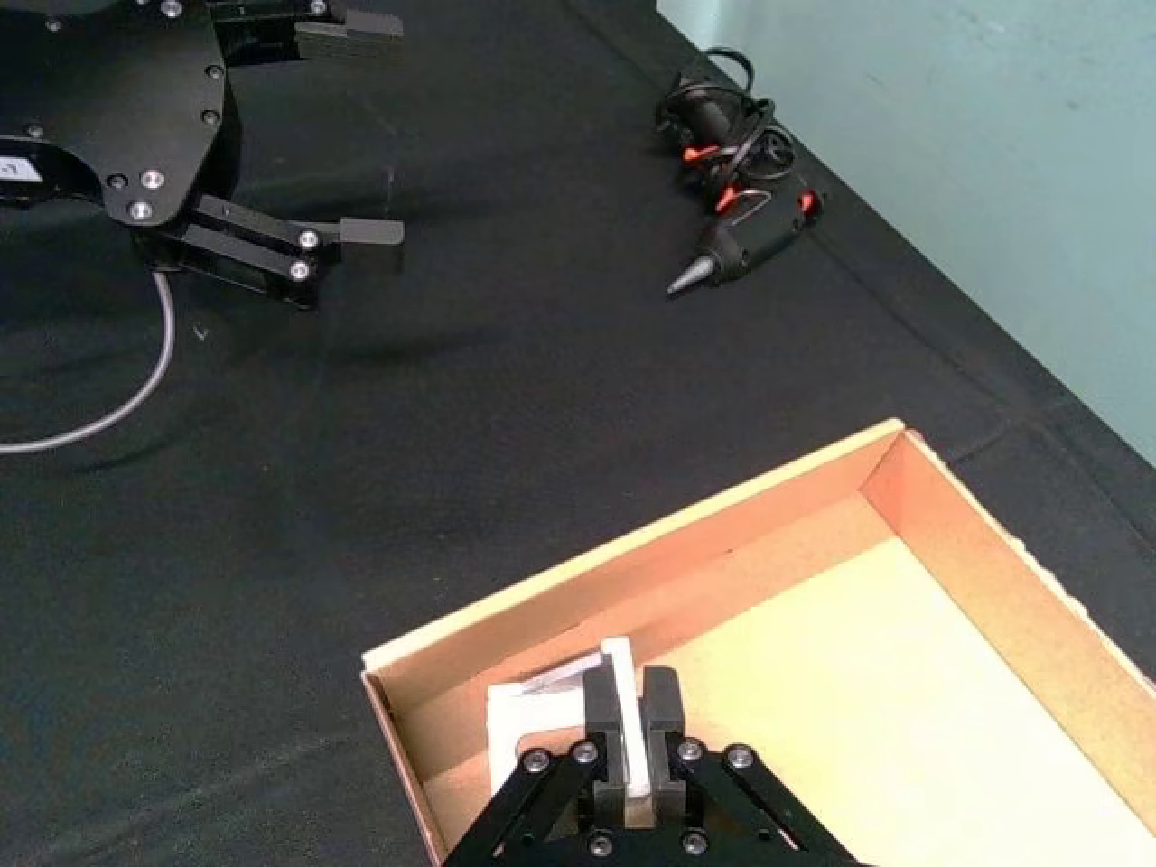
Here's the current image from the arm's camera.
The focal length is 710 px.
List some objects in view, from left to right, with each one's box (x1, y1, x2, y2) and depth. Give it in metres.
cardboard box: [363, 421, 1156, 867], 0.253 m
black electric screwdriver: [667, 177, 824, 298], 0.350 m

